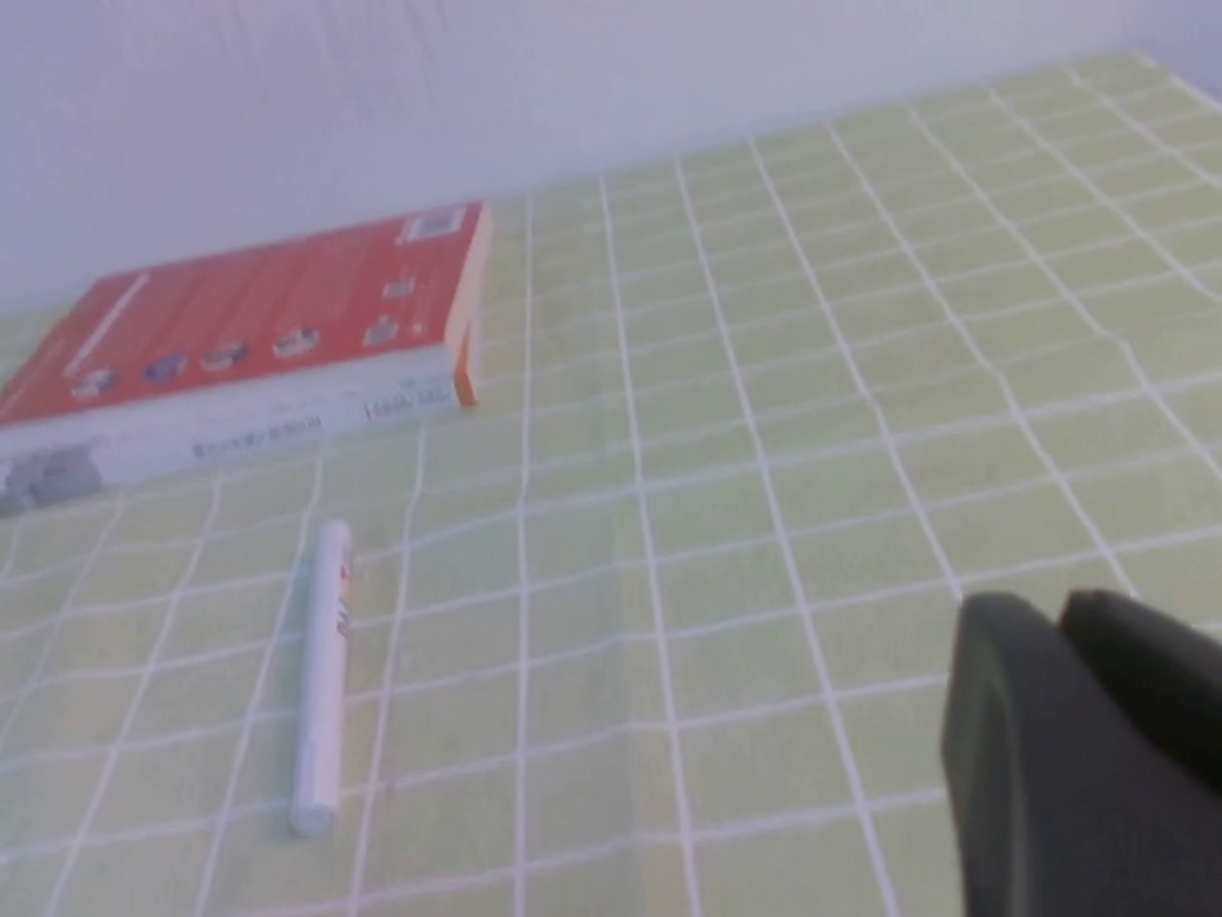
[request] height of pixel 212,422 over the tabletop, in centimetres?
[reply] 1.9
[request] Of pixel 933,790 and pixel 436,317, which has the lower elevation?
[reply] pixel 933,790
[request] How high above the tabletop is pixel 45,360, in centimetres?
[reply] 3.3
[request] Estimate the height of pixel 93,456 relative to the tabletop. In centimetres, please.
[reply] 1.5
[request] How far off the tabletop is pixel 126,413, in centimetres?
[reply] 3.0
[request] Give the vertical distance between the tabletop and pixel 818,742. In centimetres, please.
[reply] 0.0
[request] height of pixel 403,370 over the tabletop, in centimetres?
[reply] 2.5
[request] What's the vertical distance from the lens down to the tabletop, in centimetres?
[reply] 25.8
